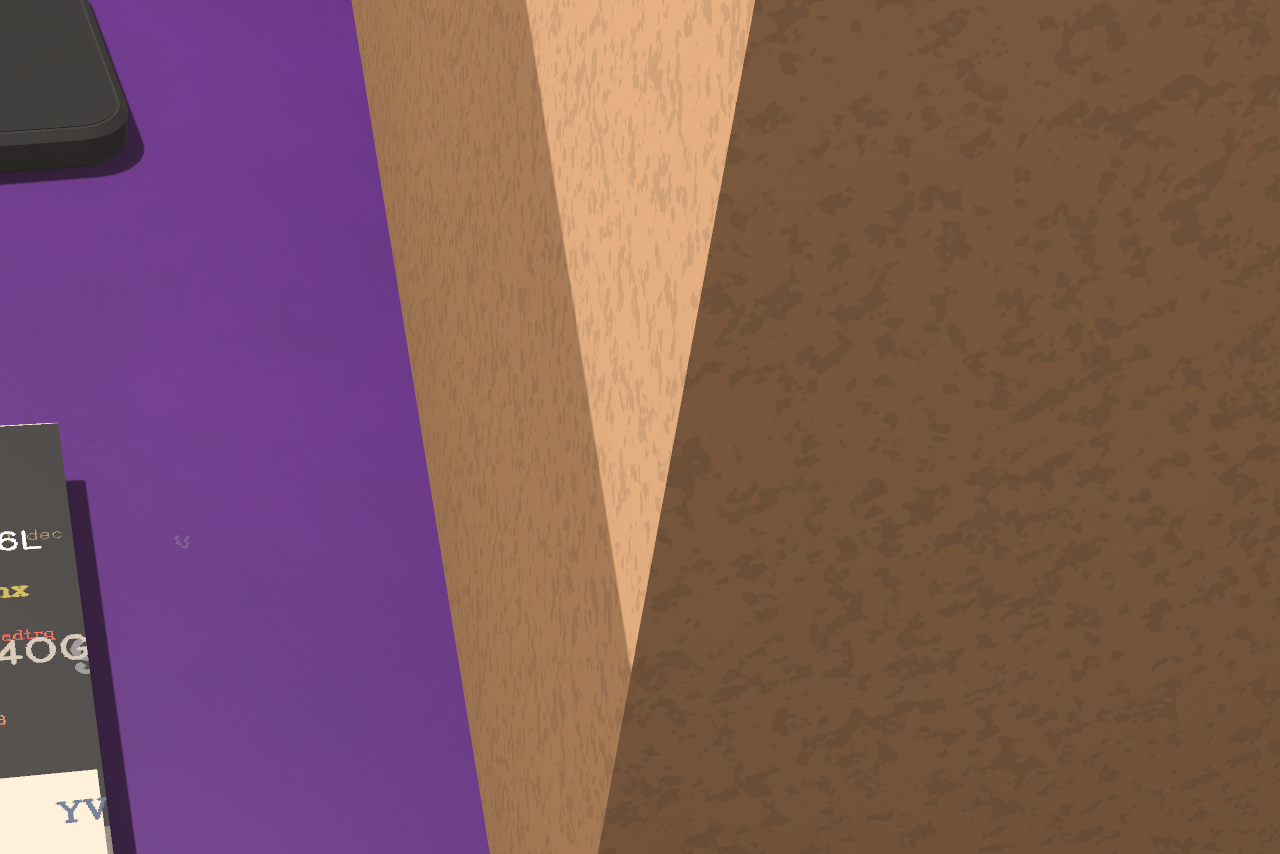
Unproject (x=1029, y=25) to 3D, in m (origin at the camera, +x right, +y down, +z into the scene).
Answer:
(0.031, -0.032, 0.194)

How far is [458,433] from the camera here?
344 millimetres

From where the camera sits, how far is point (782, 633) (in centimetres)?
23.3

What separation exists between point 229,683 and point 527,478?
0.229ft

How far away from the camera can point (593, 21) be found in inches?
9.83

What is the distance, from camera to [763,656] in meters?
0.234

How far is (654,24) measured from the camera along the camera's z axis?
222 mm

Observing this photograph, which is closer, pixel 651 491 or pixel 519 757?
pixel 651 491

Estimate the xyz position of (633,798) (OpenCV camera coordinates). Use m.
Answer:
(-0.001, 0.037, 0.244)

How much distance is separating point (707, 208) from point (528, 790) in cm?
10.7

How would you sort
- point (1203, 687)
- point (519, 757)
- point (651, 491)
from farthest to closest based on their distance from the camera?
1. point (519, 757)
2. point (1203, 687)
3. point (651, 491)

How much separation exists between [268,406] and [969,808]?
165 mm

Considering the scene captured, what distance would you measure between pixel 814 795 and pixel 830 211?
2.85 inches

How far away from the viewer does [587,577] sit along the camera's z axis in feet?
0.831

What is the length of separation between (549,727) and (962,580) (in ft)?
0.204

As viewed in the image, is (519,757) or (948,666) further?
(519,757)

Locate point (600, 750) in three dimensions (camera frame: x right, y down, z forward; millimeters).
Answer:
(-4, 33, 247)

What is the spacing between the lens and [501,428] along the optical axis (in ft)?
1.008

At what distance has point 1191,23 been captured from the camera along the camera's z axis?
0.197m

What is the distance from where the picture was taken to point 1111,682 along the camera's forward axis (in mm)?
245

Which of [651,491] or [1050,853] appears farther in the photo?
[1050,853]

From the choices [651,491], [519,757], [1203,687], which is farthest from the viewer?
[519,757]
